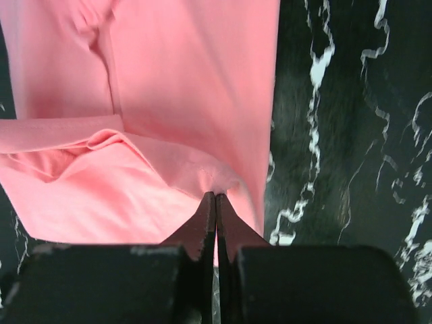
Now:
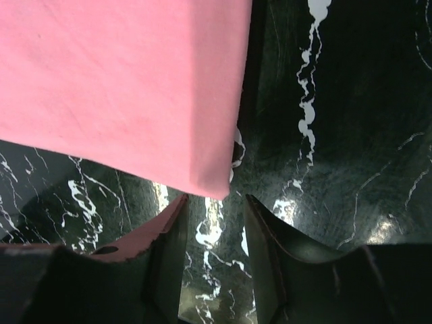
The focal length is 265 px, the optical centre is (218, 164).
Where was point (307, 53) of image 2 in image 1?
[312, 103]
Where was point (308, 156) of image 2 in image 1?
[316, 165]
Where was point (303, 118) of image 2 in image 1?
[312, 141]
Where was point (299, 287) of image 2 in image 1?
on the gripper
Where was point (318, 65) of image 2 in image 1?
[319, 109]
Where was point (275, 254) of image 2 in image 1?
on the gripper
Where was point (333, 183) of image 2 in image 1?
[333, 182]
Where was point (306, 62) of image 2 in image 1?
[312, 108]
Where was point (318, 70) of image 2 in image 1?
[318, 112]
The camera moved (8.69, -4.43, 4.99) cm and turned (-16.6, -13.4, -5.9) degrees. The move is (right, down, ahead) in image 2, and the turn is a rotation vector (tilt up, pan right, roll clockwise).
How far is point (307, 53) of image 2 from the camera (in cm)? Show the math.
Match in image 1: (312, 103)
Lens distortion: small
Without the rotation = (312, 103) rotated by (16.6, 13.4, 5.9) degrees = (420, 15)
Parallax in x = 420 - 307 = 113 px
Pixels from centre = 420 - 218 = 202 px
Depth = (focal length * move right - pixels from centre * move ahead) / parallax = (265 * 8.69 - 202 * 4.99) / 113 = (2302.85 - 1007.98) / 113 = 1294.87 / 113 = 11.5 cm
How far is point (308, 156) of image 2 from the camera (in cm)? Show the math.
Match in image 1: (316, 165)
Lens distortion: small
Without the rotation = (316, 165) rotated by (16.6, 13.4, 5.9) degrees = (404, 96)
Parallax in x = 404 - 308 = 96 px
Pixels from centre = 404 - 218 = 186 px
Depth = (focal length * move right - pixels from centre * move ahead) / parallax = (265 * 8.69 - 186 * 4.99) / 96 = (2302.85 - 928.14) / 96 = 1374.71 / 96 = 14.3 cm
